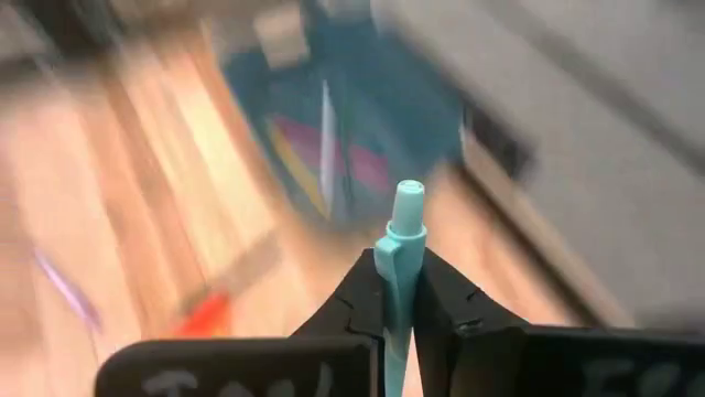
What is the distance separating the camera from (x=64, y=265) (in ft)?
1.312

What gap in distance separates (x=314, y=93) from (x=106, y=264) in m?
0.335

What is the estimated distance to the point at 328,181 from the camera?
17.58 inches

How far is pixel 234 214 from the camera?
1.411ft

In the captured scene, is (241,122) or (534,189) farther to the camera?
(241,122)

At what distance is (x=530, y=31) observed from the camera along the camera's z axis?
2.019 feet

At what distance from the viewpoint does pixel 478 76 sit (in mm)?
563

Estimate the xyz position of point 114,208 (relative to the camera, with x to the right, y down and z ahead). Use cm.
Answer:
(-29.2, 1.0, 43.3)

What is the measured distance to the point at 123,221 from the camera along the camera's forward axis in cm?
42.6

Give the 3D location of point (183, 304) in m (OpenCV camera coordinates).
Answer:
(-0.182, 0.111, 0.380)

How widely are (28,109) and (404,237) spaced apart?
650 millimetres

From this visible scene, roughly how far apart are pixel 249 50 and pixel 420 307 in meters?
0.515

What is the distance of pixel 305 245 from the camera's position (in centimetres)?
41.3

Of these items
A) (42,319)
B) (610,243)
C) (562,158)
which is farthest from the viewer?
(562,158)

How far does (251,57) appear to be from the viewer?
1.658 feet

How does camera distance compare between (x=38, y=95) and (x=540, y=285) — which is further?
(x=38, y=95)

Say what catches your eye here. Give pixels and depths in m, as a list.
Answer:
- teal pen (397, 270): 0.085 m

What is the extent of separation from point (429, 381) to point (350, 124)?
0.431 m
